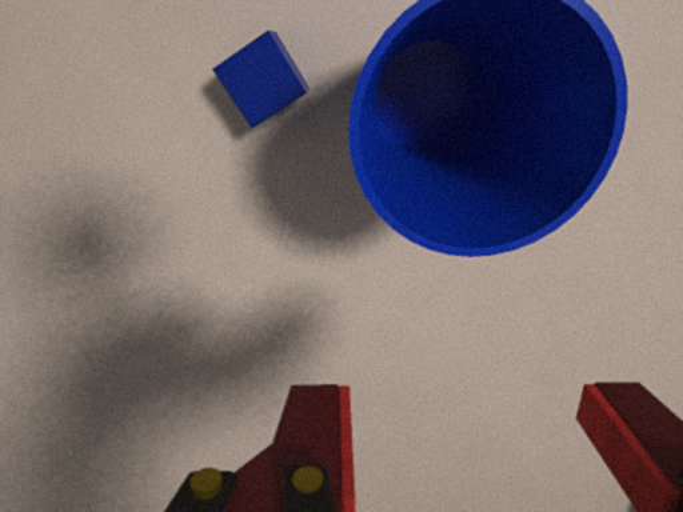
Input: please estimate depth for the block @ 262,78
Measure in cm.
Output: 20.5 cm
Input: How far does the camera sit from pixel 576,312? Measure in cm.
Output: 28.3 cm
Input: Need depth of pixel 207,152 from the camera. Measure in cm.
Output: 24.6 cm
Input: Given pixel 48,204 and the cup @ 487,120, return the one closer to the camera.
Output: The cup @ 487,120
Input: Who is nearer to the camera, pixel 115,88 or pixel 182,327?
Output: Pixel 115,88
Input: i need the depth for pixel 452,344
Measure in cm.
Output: 29.2 cm
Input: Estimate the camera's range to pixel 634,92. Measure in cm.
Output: 23.5 cm
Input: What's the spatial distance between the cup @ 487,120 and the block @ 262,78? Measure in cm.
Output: 10.2 cm
